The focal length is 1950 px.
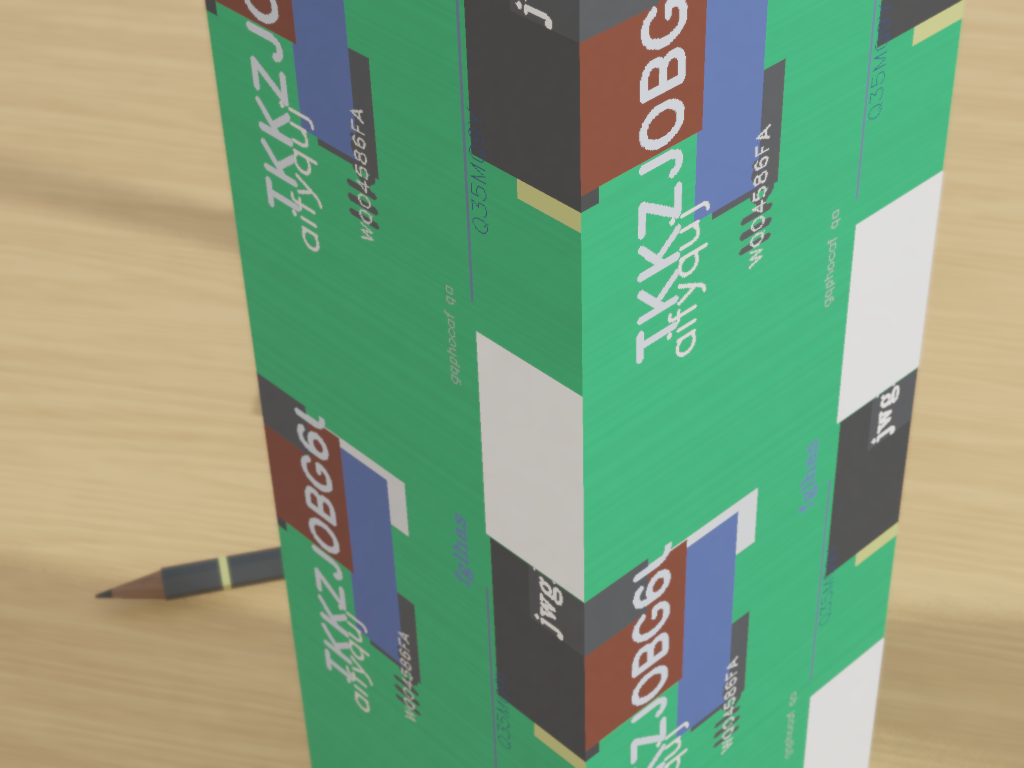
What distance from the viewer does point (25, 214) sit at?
1.895 feet

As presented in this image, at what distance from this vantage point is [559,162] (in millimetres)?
224

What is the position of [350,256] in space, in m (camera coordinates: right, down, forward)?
(-0.022, -0.018, 0.268)

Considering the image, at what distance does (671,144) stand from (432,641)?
0.104 metres

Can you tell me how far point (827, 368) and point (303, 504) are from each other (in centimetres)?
8.9

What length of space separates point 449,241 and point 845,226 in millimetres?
57

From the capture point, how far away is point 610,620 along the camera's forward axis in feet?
0.889

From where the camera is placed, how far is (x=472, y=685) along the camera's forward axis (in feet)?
0.983

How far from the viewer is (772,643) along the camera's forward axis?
1.016 feet

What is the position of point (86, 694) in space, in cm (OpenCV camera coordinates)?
(-9.3, 6.8, 42.5)

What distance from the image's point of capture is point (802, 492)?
0.294m

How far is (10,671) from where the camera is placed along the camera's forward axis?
1.415ft

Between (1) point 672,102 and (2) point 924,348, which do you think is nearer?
(1) point 672,102

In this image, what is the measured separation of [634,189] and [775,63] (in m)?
0.026

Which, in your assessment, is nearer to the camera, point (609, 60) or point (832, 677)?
point (609, 60)

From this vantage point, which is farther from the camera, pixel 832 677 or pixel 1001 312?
pixel 1001 312

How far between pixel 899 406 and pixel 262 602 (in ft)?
0.624

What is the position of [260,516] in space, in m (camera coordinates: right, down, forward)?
(-0.061, 0.032, 0.469)

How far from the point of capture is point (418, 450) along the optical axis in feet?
0.915

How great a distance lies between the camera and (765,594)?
0.300 metres

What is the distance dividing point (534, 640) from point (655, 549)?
23 millimetres

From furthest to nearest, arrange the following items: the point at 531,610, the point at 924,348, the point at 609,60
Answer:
the point at 924,348 → the point at 531,610 → the point at 609,60

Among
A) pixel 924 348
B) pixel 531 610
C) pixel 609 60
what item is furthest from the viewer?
pixel 924 348
